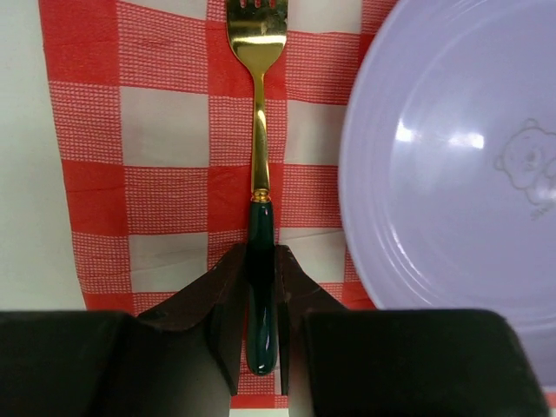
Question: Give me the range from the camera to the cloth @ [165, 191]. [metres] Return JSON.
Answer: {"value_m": 0.134}

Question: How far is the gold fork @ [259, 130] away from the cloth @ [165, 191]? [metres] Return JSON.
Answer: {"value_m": 0.044}

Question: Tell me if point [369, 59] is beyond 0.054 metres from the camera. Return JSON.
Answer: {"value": true}

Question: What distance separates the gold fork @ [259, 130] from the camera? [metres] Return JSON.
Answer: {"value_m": 0.136}

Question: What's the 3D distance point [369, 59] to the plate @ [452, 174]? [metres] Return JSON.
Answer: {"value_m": 0.068}

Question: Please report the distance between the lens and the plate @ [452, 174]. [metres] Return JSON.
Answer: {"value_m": 0.156}

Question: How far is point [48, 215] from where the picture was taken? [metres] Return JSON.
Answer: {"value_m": 0.160}

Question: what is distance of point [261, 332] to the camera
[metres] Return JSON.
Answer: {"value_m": 0.152}

